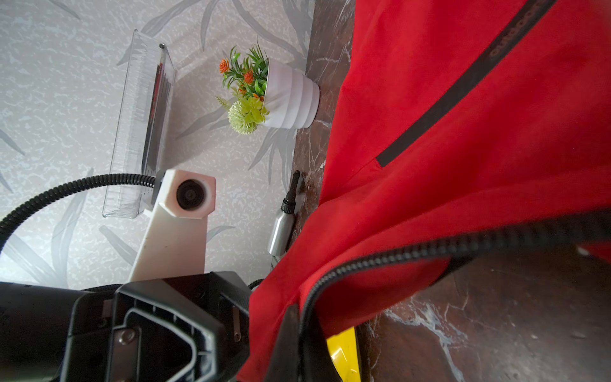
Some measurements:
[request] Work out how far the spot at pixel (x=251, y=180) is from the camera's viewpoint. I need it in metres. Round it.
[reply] 0.63 m
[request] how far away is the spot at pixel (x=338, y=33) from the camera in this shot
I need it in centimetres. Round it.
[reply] 41 cm
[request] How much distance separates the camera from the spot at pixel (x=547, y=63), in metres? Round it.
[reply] 0.10 m
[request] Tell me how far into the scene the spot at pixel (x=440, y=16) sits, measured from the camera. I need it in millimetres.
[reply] 151 mm
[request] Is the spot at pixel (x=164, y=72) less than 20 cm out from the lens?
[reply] no
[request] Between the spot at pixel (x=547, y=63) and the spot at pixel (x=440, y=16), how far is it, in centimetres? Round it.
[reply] 8 cm
